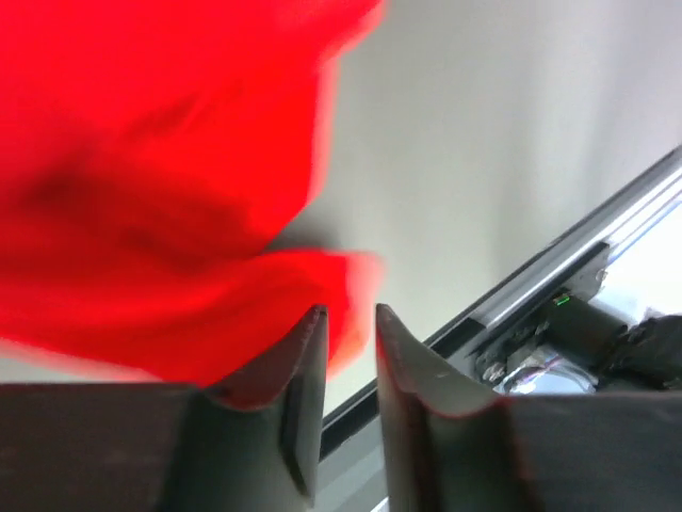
- What's the depth of the surface at 389,224 in this frame (cm)? Roughly is fine. Spell it out.
- Twenty-three centimetres
- I need to know which of the surface at 328,152 and the surface at 39,309 is farther from the camera.
- The surface at 328,152
- Please determine whether the surface at 366,180 is closer to the camera than the surface at 106,374. Answer yes or no.
- No
- If you measured from the camera, how much farther would the surface at 481,379 be than the surface at 91,216 (cm)? Roughly is fine. Spell it out.
- Twenty-two centimetres
